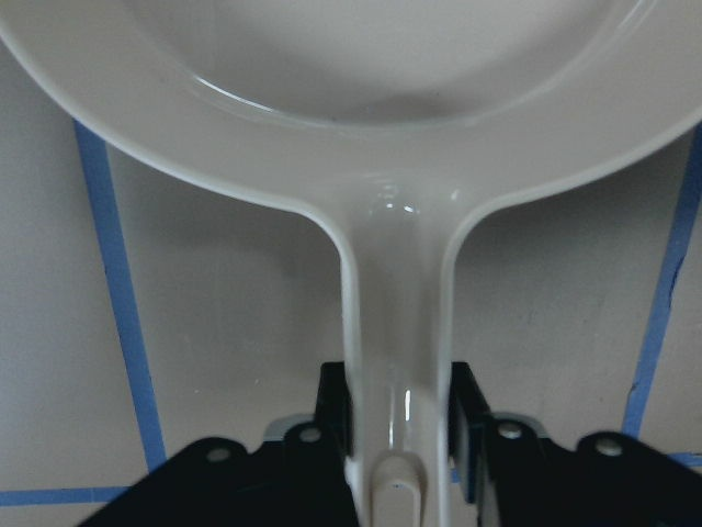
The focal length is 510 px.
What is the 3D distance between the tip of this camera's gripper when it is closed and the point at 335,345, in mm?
72

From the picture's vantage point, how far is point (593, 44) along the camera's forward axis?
0.173m

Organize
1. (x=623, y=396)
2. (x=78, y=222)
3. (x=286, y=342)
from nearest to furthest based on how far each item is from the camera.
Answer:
(x=78, y=222), (x=286, y=342), (x=623, y=396)

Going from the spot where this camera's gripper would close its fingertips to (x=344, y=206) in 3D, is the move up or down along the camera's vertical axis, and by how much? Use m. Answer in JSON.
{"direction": "up", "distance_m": 0.055}

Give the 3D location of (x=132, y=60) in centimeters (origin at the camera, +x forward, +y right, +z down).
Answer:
(15.9, -7.1, -6.2)

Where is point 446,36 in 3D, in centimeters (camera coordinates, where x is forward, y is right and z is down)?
(17.3, 2.9, -7.6)

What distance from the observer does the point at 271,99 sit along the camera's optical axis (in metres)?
0.178

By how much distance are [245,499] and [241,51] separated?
137 mm

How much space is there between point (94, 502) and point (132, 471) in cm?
2.8

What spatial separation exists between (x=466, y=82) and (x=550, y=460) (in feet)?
0.424

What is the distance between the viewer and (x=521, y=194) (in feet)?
0.452

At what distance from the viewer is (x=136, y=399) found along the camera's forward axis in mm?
232

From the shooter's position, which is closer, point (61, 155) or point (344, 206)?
point (344, 206)

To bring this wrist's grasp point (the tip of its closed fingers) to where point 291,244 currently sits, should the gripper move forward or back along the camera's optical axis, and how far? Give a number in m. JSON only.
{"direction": "forward", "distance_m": 0.049}

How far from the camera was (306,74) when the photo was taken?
0.176 meters

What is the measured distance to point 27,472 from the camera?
0.799 feet

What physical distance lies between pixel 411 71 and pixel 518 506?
5.62 inches

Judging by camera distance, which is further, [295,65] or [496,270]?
[496,270]

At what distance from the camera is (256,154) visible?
0.159 meters

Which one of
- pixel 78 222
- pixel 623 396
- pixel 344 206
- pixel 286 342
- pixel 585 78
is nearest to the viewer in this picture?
pixel 344 206

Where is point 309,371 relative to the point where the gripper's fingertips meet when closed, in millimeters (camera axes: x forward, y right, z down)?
(73, -34, 11)

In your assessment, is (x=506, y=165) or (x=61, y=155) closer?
(x=506, y=165)

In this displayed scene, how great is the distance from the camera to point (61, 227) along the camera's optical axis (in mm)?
199

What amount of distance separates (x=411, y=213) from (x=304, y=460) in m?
0.078

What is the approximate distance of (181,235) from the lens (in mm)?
204

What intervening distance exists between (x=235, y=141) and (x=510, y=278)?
5.06 inches

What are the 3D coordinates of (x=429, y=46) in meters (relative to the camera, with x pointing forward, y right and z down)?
(0.174, 0.024, -0.073)
